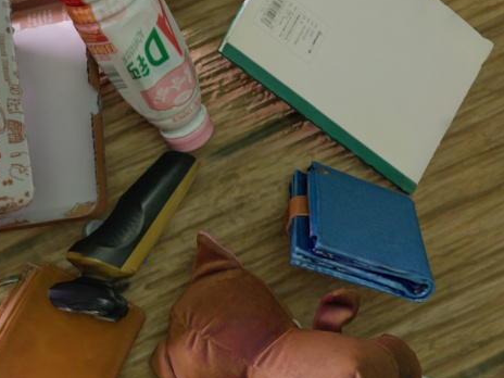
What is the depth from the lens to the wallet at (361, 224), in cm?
75.4
